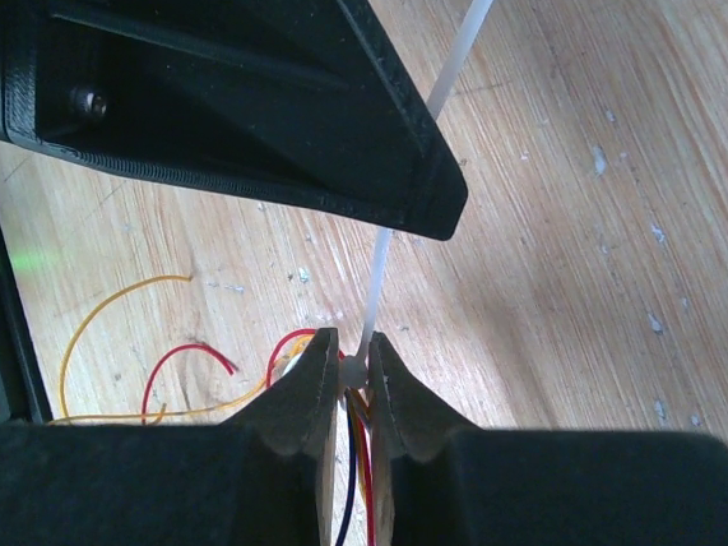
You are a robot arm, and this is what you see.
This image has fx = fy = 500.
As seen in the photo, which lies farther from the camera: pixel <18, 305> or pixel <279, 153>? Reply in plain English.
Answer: Pixel <18, 305>, by depth.
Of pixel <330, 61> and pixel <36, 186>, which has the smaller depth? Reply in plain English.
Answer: pixel <330, 61>
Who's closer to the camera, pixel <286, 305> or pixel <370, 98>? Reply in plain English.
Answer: Pixel <370, 98> is nearer.
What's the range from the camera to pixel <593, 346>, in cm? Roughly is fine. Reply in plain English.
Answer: Estimated at 16 centimetres.
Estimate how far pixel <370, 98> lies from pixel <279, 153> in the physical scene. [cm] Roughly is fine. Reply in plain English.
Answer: I'd say 2 centimetres.
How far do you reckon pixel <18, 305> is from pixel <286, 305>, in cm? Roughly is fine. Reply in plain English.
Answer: Roughly 20 centimetres.
